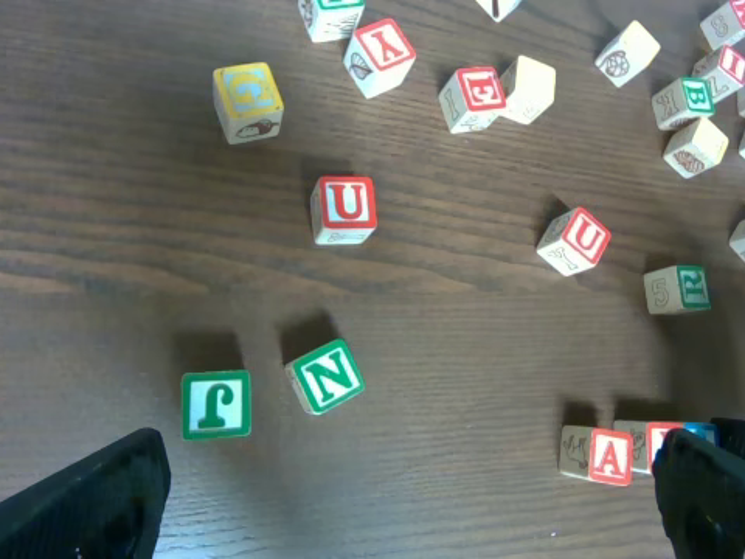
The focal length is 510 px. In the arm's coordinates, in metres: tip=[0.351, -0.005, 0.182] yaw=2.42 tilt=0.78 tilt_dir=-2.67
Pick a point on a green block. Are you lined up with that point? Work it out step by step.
Green block: at (326, 374)
Going straight down, the gripper lands at: (281, 430)
Offset right in the picture ≈ 0.017 m
Offset up in the picture ≈ 0.028 m
Picture right, in the arm's axes = (cos(yaw), sin(yaw)) = (cos(2.42), sin(2.42)) = (-0.751, 0.661)
Picture up, in the arm's axes = (-sin(yaw), cos(yaw)) = (-0.661, -0.751)
Move = offset right × picture right + offset up × picture up = 0.017 × (-0.751, 0.661) + 0.028 × (-0.661, -0.751) = (-0.031, -0.010) m
New position = tip + move = (0.351, -0.005) + (-0.031, -0.010) = (0.320, -0.015) m
Distance to move = √((-0.031)² + (-0.010)²) = 0.033 m
Lined up (within 0.02 m)? 0.033 ≥ 0.02, so no
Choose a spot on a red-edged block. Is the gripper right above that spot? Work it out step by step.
Red-edged block: at (612, 444)
Going straight down, the gripper lands at: (281, 430)
Offset right in the picture ≈ 0.190 m
Offset up in the picture ≈ -0.007 m
Picture right, in the arm's axes = (cos(yaw), sin(yaw)) = (cos(2.42), sin(2.42)) = (-0.751, 0.661)
Picture up, in the arm's axes = (-sin(yaw), cos(yaw)) = (-0.661, -0.751)
Move = offset right × picture right + offset up × picture up = 0.190 × (-0.751, 0.661) + (-0.007) × (-0.661, -0.751) = (-0.138, 0.131) m
New position = tip + move = (0.351, -0.005) + (-0.138, 0.131) = (0.213, 0.126) m
Distance to move = √((-0.138)² + 0.131²) = 0.190 m
Lined up (within 0.02 m)? 0.190 ≥ 0.02, so no
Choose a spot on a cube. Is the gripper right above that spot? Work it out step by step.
Cube: at (381, 55)
Going straight down, the gripper lands at: (281, 430)
Offset right in the picture ≈ 0.039 m
Offset up in the picture ≈ 0.218 m
Picture right, in the arm's axes = (cos(yaw), sin(yaw)) = (cos(2.42), sin(2.42)) = (-0.751, 0.661)
Picture up, in the arm's axes = (-sin(yaw), cos(yaw)) = (-0.661, -0.751)
Move = offset right × picture right + offset up × picture up = 0.039 × (-0.751, 0.661) + 0.218 × (-0.661, -0.751) = (-0.173, -0.138) m
New position = tip + move = (0.351, -0.005) + (-0.173, -0.138) = (0.178, -0.143) m
Distance to move = √((-0.173)² + (-0.138)²) = 0.221 m
Lined up (within 0.02 m)? 0.221 ≥ 0.02, so no
